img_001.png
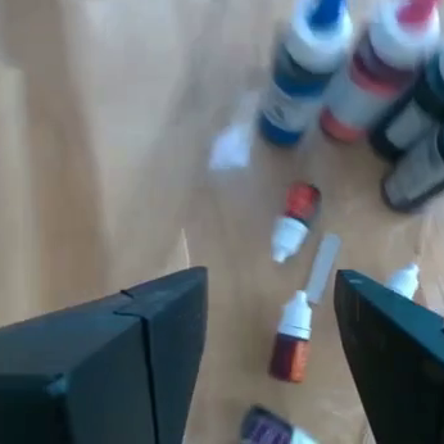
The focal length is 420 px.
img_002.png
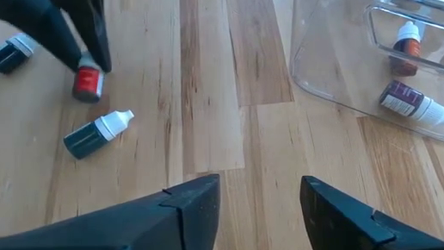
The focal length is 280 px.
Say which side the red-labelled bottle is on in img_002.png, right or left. left
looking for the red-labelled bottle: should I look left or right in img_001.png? right
